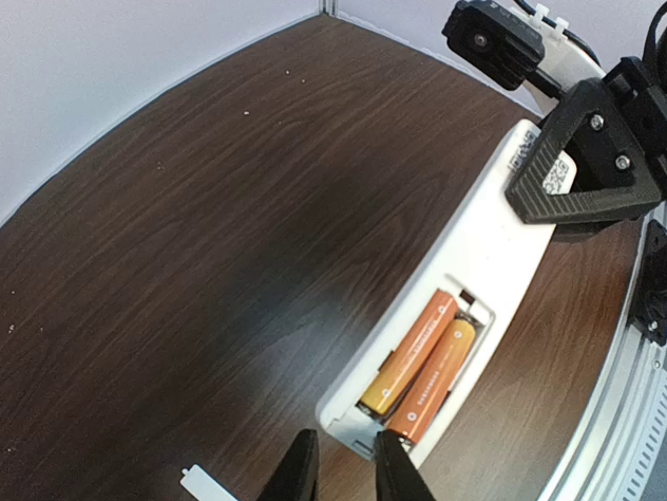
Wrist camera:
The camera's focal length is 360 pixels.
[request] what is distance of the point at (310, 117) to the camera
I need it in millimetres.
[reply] 452 millimetres
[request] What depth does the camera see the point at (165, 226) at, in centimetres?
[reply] 36.4 centimetres
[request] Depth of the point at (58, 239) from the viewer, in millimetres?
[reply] 356 millimetres
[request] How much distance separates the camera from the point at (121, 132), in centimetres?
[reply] 44.7 centimetres
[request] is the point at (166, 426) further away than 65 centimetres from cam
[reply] no
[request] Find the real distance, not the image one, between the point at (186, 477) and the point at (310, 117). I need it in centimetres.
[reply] 43.3 centimetres
